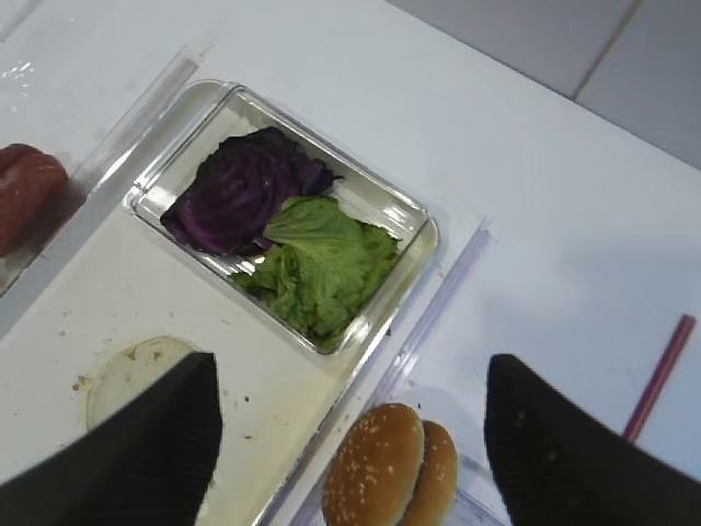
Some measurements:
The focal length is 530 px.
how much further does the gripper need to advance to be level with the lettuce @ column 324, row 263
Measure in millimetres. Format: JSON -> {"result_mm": 270}
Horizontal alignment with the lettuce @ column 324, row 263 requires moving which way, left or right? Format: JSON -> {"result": "left"}
